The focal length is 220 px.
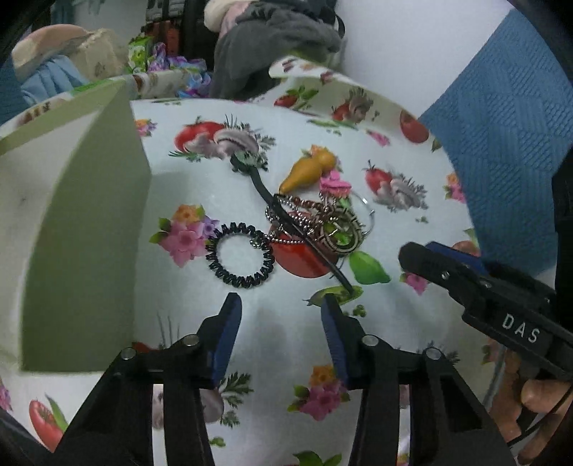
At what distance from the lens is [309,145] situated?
0.878 ft

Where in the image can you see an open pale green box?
(71, 229)

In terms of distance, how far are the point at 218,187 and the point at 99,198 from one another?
0.396 ft

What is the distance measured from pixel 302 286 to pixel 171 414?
0.480 ft

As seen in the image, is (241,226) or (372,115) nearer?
(241,226)

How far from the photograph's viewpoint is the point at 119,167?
0.11 meters

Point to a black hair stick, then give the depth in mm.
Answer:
(294,225), 198 mm

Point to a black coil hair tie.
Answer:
(241,255)

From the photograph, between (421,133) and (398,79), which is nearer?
(421,133)

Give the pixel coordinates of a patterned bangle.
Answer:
[340, 229]

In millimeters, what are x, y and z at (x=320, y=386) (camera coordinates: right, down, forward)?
(31, 117, 147)

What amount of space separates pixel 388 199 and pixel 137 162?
28.8 cm

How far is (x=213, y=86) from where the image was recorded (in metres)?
0.67

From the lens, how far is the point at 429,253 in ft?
0.36

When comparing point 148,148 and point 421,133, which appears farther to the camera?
point 421,133

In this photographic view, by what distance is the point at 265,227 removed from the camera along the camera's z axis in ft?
0.64

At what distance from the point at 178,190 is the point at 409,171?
0.34 metres

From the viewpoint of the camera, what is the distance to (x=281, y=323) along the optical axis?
16.1cm

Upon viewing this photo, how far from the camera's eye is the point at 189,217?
0.590 feet

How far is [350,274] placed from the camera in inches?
7.80

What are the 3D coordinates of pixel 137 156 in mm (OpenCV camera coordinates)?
(-120, -70, 146)
